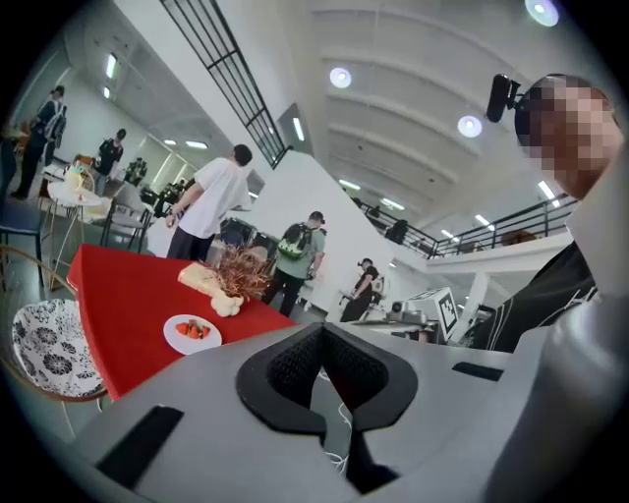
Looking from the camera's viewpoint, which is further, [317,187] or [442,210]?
[442,210]

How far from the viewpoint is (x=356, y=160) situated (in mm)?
5999

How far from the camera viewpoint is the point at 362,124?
433.9cm

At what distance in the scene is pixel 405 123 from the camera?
3.537 metres

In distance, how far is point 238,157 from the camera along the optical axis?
116.8 centimetres

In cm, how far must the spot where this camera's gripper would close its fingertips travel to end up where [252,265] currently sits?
42.2

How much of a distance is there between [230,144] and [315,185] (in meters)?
2.311

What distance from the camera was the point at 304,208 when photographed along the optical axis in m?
3.720

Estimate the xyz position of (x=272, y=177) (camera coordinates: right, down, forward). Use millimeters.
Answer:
(-1323, -2135, 3999)

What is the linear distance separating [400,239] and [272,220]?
14.895 ft

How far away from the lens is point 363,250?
3.461 meters

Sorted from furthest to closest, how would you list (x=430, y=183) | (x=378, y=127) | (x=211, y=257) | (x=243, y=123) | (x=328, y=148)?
(x=328, y=148)
(x=430, y=183)
(x=378, y=127)
(x=243, y=123)
(x=211, y=257)

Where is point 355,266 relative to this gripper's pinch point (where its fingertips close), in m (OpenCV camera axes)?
(0.858, 0.332, 3.288)

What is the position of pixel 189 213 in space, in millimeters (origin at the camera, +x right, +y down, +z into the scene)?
(-1027, -292, 953)

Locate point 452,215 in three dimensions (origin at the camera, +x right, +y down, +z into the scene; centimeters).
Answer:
(560.3, -144.7, 488.7)

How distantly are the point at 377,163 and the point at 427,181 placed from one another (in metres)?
2.187

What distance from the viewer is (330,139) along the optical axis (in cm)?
561.0

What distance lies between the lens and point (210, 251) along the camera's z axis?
1520mm

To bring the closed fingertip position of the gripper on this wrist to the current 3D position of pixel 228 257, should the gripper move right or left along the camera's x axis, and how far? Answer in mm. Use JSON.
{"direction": "left", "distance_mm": 299}

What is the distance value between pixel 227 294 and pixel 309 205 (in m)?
3.525

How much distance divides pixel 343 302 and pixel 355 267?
872mm

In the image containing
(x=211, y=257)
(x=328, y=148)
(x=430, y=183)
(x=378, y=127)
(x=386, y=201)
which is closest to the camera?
(x=211, y=257)

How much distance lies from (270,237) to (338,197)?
2015 millimetres

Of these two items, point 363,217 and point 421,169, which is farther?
point 421,169

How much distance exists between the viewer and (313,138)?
4841 millimetres

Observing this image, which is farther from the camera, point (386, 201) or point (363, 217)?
point (386, 201)

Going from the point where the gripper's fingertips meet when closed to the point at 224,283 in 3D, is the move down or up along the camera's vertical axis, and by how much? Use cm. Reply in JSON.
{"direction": "down", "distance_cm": 5.7}
